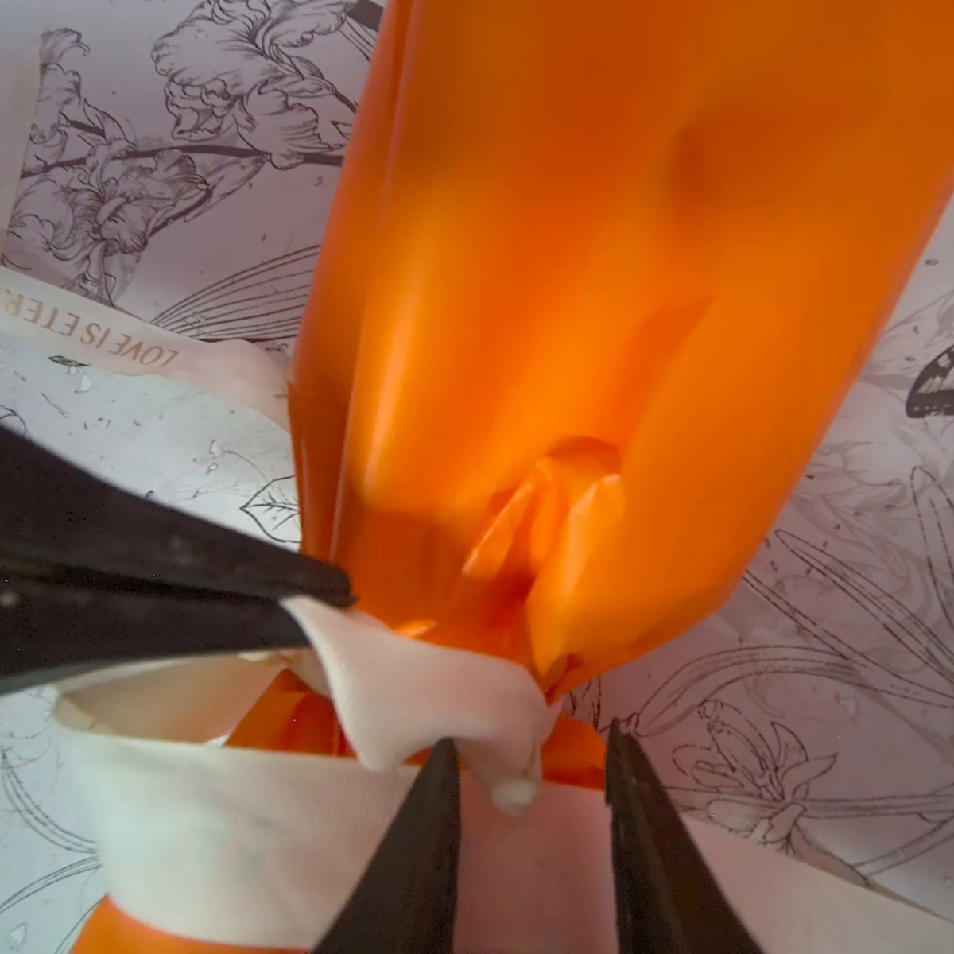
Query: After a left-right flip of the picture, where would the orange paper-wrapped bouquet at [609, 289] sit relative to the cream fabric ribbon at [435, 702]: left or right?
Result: left
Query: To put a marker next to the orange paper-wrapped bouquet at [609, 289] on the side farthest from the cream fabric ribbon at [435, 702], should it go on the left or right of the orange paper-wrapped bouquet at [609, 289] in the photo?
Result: right
